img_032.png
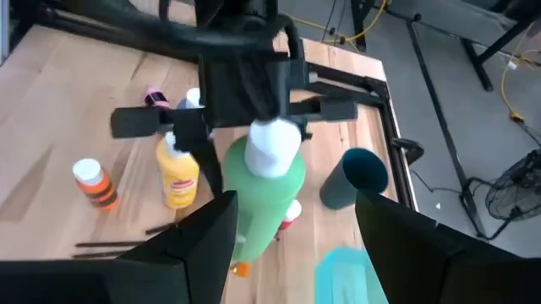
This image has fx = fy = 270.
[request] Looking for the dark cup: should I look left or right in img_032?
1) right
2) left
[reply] 1)
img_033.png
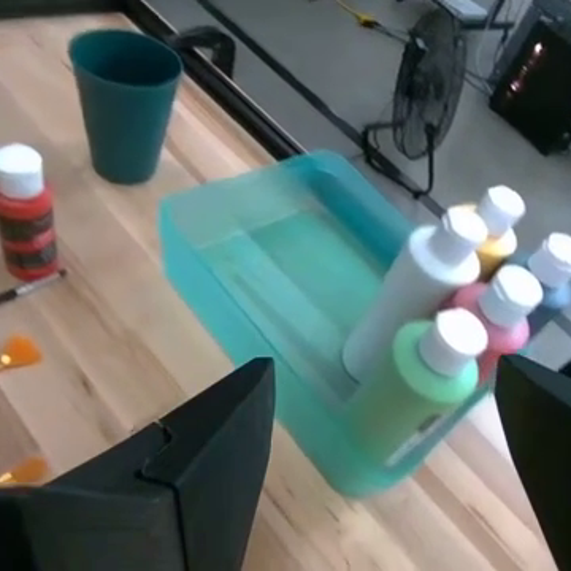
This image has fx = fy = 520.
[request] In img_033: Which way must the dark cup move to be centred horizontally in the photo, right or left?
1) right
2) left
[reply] 1)
